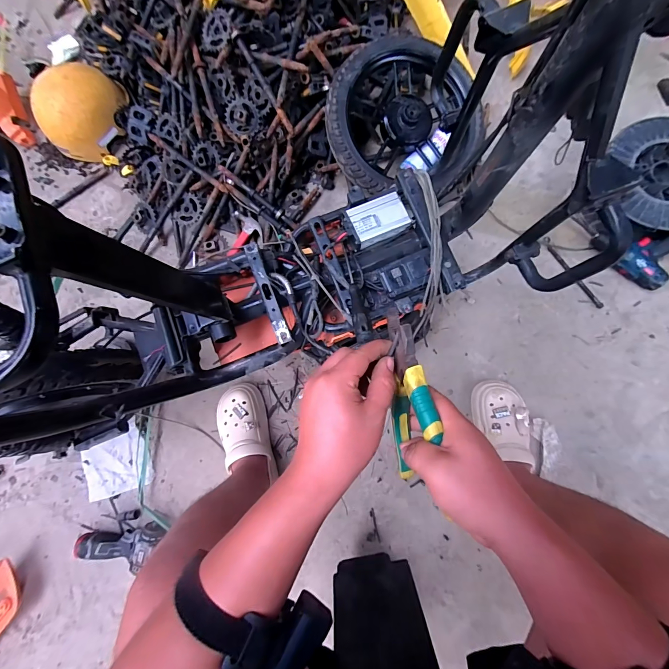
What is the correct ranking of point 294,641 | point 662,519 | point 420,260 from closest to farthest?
point 294,641 < point 420,260 < point 662,519

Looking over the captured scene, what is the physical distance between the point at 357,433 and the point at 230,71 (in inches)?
37.71

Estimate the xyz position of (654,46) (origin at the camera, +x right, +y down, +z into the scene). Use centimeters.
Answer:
(88.7, -79.7, 91.0)

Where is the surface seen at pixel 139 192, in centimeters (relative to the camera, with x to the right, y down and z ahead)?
(-54.8, -39.8, 92.6)

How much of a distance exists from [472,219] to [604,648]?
50.8cm

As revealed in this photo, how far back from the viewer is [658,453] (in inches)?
30.61

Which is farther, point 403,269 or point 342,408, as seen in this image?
point 403,269

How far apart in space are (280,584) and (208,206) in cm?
87.1

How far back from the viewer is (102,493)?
81.2 centimetres

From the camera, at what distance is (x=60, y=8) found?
3.755 ft

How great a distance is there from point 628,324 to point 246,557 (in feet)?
3.25

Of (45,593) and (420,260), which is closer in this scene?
(420,260)

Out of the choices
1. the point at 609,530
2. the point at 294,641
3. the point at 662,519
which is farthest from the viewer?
the point at 662,519

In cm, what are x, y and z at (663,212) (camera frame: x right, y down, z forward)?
(72.7, -26.8, 72.6)

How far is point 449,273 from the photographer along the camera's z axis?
0.54 m

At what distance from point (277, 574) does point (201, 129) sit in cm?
98.0

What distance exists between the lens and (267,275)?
56.9 centimetres

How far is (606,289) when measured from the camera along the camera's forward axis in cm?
82.8

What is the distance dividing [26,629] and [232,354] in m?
0.85

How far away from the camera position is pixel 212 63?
82.3 cm

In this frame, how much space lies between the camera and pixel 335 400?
26.9 centimetres

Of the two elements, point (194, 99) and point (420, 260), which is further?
point (194, 99)

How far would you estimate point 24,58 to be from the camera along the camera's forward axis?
1.10 m
